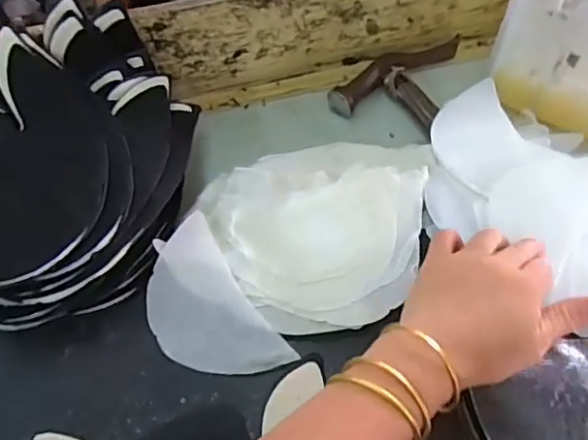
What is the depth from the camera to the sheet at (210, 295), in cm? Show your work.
Edge pixels: (154, 240), (245, 374)
Physical size parallel to the image plane ≈ 12.2 cm
Apparent size = √((245 - 154)² + (374 - 240)²) = 162 px
Focal length ≈ 560 px
Distance = focal length × physical size / apparent size = 560 × 12.2 / 162 = 42.2 cm
